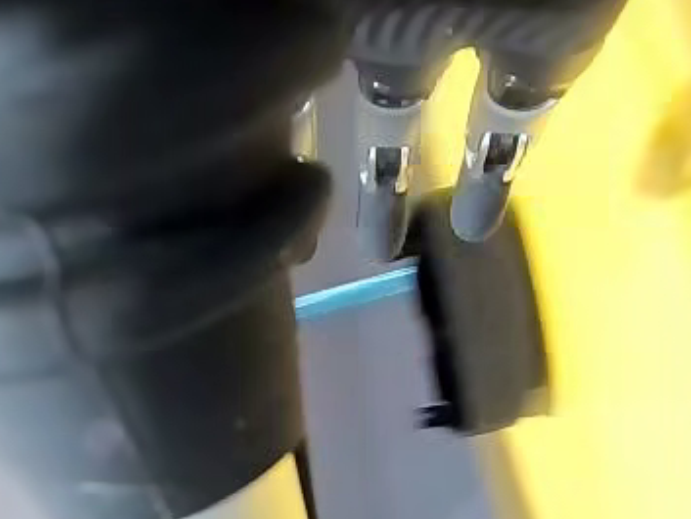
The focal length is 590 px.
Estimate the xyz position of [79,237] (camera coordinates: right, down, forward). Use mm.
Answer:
(-28, -2, 63)

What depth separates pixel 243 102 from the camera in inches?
2.51

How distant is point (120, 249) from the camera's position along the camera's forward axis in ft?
0.211

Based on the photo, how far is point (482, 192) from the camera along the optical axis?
0.172m

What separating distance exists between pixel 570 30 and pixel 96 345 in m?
0.083

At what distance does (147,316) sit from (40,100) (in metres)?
0.023

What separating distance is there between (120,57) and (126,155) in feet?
0.034

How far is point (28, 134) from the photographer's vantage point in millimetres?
54

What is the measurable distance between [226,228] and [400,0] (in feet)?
0.139

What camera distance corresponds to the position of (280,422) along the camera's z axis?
77 millimetres

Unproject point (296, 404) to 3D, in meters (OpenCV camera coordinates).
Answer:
(-0.007, 0.020, 0.080)

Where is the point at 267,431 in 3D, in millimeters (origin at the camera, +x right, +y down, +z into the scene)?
(-10, 22, 74)

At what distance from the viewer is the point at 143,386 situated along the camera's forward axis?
0.063 meters

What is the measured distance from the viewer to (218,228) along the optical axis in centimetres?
6.7

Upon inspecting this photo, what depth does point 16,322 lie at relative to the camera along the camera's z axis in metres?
0.058

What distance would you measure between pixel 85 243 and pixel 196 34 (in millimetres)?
24

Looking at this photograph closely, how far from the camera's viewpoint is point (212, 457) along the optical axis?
0.229 feet
